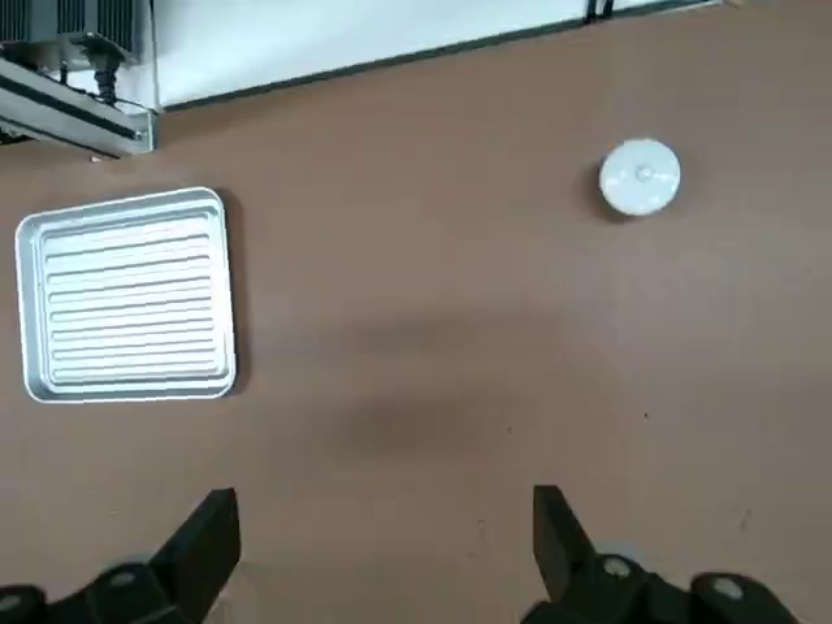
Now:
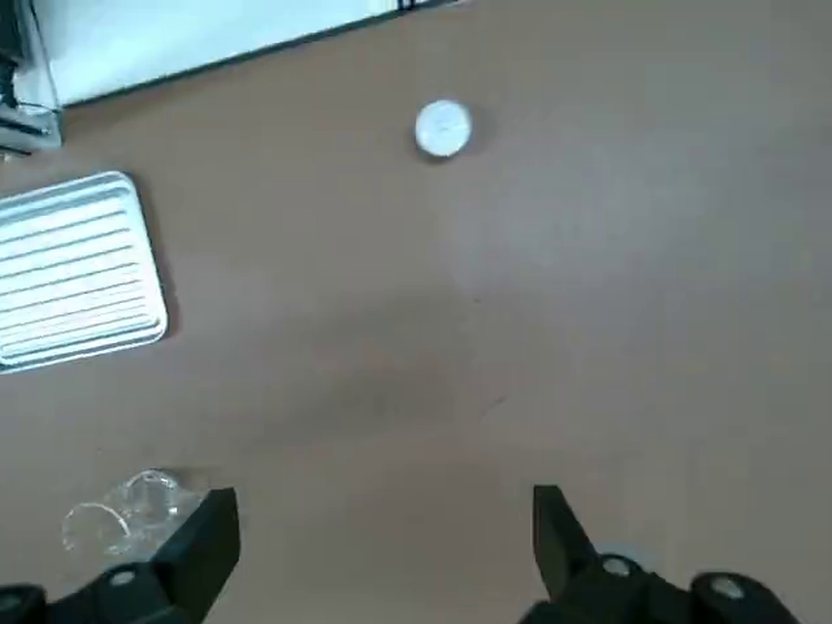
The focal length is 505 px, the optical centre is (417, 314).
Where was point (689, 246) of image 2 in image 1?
out of view
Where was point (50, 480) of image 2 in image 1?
[75, 536]
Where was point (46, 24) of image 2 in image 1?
[162, 17]
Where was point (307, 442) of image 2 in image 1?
[383, 561]
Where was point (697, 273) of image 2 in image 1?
out of view
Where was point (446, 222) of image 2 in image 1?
[618, 304]
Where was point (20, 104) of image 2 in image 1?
[118, 101]
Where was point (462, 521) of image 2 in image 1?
out of view
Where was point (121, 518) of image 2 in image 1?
hidden
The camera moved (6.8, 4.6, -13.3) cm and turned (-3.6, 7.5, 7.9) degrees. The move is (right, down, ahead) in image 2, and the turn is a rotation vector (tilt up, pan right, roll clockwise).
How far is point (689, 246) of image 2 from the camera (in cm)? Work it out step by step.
Same point in image 1: out of view, so can't triangulate
Estimated depth ≈ 50.0 cm
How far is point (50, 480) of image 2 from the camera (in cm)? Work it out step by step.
Same point in image 1: (75, 536)
Lens distortion: small
Without the rotation = (75, 536) rotated by (3.6, -7.5, -7.9) degrees = (17, 571)
Parallax in y = 571 - 480 = 91 px
Pixels from centre = 571 - 314 = 257 px
Depth = (focal length · move down - pixels from centre · move ahead) / parallax = (505 · 4.6 - 257 · (-13.3)) / 91 = (2323 - (-3418.1)) / 91 = 5741.1 / 91 = 63.1 cm
